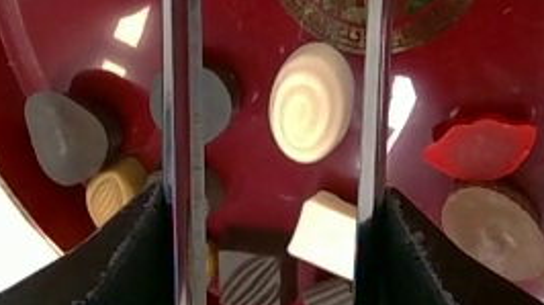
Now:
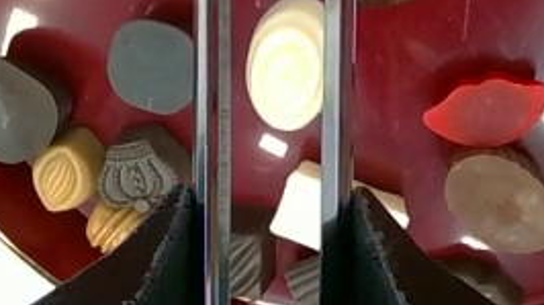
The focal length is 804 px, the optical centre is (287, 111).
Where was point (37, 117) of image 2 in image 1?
[90, 146]
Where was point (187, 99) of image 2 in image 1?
[216, 132]
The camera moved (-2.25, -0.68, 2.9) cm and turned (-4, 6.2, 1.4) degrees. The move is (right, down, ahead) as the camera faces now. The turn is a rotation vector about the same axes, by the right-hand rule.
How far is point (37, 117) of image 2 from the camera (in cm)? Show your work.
Match in image 1: (90, 146)
Lens distortion: small
Without the rotation = (90, 146) rotated by (4, -6.2, -1.4) degrees = (-5, 96)
Shift in x = -5 - 37 = -42 px
Pixels from centre = -5 - 287 = -292 px
Depth = (focal length × move right - pixels from centre × move ahead) / shift = (804 × (-2.25) - (-292) × 2.9) / (-42) = (-1809 - (-846.8)) / (-42) = -962.2 / (-42) = 22.9 cm
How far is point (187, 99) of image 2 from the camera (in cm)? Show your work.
Match in image 1: (216, 132)
Lens distortion: small
Without the rotation = (216, 132) rotated by (4, -6.2, -1.4) degrees = (127, 79)
Shift in x = 127 - 187 = -60 px
Pixels from centre = 127 - 287 = -160 px
Depth = (focal length × move right - pixels from centre × move ahead) / shift = (804 × (-2.25) - (-160) × 2.9) / (-60) = (-1809 - (-464)) / (-60) = -1345 / (-60) = 22.4 cm
